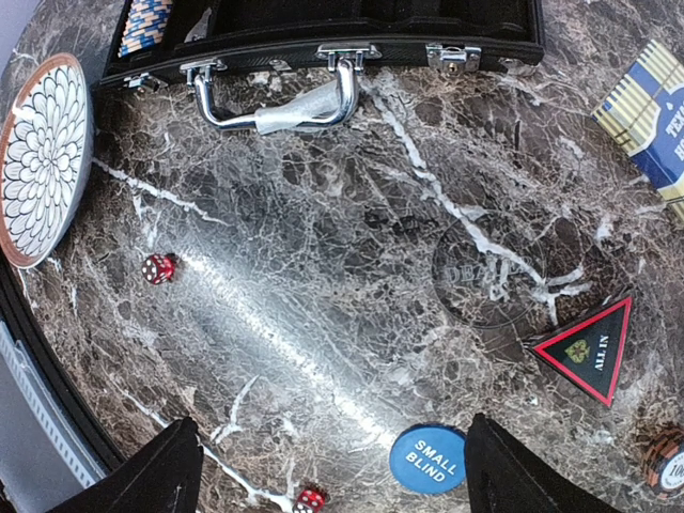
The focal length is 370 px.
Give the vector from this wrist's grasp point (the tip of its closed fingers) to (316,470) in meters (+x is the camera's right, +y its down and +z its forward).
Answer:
(-0.010, 0.086, 0.116)

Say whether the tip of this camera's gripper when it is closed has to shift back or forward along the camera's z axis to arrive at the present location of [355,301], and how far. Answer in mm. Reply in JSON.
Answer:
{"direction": "forward", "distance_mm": 106}

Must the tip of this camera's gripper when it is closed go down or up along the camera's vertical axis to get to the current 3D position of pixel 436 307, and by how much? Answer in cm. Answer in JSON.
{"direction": "up", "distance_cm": 2.6}

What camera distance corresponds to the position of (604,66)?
5.92 inches

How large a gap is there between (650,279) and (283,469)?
254 mm

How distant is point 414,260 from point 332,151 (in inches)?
2.98

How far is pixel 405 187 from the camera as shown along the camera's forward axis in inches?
7.47

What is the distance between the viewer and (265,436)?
0.721ft

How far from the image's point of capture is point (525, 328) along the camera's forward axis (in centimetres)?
17.2

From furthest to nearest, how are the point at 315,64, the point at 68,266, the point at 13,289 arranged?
the point at 13,289
the point at 68,266
the point at 315,64

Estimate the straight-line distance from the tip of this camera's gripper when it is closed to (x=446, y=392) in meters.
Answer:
0.113

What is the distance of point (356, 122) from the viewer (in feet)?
0.645

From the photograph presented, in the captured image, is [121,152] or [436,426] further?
[121,152]

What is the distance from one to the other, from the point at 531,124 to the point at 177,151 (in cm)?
22.6

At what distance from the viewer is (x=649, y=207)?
0.482 feet

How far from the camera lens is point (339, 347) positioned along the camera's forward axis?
0.203 m

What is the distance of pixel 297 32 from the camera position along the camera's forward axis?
16.8 centimetres

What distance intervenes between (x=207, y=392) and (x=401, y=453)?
13.5 centimetres

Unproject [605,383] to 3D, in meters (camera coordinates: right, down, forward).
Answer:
(0.144, 0.066, 0.148)

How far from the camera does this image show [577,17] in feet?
0.500

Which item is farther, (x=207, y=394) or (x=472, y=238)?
(x=207, y=394)

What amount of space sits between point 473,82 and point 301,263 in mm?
141

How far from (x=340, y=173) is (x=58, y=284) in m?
0.295

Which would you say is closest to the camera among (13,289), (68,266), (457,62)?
(457,62)

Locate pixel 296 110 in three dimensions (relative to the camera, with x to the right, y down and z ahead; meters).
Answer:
(-0.020, -0.082, 0.194)

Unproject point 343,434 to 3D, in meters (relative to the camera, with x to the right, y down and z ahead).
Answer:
(0.007, 0.107, 0.203)

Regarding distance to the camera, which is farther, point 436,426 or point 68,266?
point 68,266
